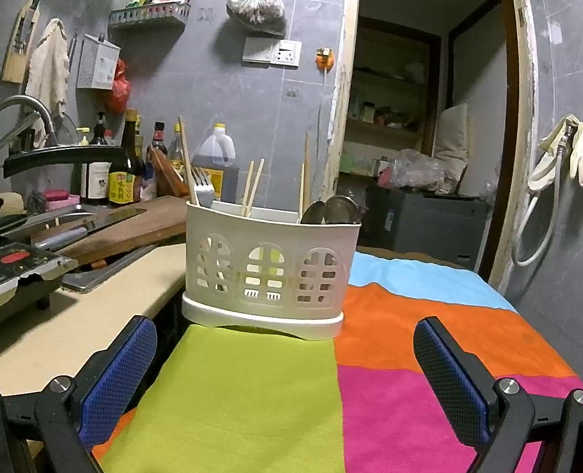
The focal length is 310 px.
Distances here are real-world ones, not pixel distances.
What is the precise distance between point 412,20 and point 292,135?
180.2cm

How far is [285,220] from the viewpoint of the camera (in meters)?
0.360

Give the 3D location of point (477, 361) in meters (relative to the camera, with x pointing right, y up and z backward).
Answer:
(0.057, -0.038, -0.076)

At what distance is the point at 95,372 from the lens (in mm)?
69

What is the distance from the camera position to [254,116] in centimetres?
86.0

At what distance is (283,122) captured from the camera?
0.864 meters

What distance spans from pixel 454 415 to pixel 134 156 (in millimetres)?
842

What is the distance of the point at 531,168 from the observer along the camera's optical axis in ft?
2.768

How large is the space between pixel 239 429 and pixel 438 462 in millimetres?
147

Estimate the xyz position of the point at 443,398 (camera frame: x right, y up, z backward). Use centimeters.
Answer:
(4.8, -5.1, -7.9)

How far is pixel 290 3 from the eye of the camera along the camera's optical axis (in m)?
0.767

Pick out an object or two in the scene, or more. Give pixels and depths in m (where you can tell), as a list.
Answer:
- white caddy (268,276): 0.303 m
- fork (199,182)
- counter (28,343): 0.188 m
- cloth (239,418): 0.193 m

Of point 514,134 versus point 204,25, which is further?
point 514,134

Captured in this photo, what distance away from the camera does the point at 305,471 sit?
15.3 centimetres

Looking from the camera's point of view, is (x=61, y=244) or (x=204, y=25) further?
(x=204, y=25)

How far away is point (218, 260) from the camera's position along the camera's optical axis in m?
0.304

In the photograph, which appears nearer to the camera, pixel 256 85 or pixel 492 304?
pixel 492 304

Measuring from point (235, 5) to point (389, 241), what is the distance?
112.6cm
